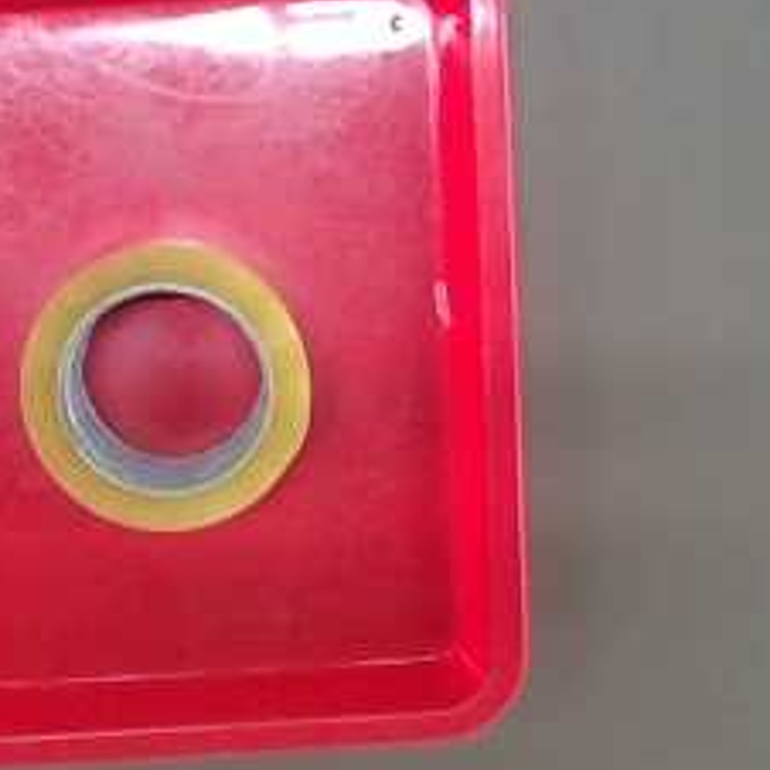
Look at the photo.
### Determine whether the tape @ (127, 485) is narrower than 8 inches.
Yes.

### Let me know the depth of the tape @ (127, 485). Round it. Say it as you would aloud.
Twenty inches.

